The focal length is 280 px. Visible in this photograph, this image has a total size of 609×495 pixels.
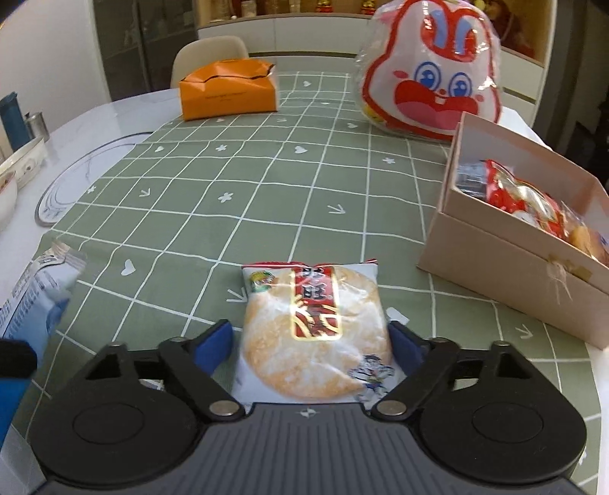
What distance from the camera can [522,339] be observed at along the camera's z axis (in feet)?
0.482

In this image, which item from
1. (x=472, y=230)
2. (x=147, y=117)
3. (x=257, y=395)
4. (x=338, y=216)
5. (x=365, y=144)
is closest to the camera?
(x=257, y=395)

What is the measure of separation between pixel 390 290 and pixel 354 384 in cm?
8.4

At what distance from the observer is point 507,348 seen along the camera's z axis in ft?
0.252

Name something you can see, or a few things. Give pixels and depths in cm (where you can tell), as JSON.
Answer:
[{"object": "orange box", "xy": [228, 93], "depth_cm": 36.9}, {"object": "pink open box", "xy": [505, 244], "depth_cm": 14.1}, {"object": "bowl", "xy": [5, 197]}, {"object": "blue packet", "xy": [37, 288]}, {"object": "rice cracker packet", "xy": [314, 327], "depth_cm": 12.6}, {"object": "large rabbit-face snack bag", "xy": [430, 75], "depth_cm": 27.1}]

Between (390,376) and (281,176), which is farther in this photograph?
(281,176)

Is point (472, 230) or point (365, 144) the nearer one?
point (472, 230)

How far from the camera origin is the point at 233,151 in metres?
0.314

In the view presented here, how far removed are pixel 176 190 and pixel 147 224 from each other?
54mm

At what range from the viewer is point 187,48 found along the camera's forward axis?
96.2cm

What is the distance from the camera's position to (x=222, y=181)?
26.8 cm

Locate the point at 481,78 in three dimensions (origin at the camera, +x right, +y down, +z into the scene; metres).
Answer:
(0.229, -0.234, 0.265)

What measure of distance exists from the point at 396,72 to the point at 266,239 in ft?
0.852

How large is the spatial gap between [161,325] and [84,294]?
8.7cm

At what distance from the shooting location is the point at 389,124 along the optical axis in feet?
1.083

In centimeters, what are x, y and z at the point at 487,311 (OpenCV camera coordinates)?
(12.3, 3.7, 16.4)

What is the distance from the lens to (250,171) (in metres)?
0.280

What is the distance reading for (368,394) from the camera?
0.345 feet
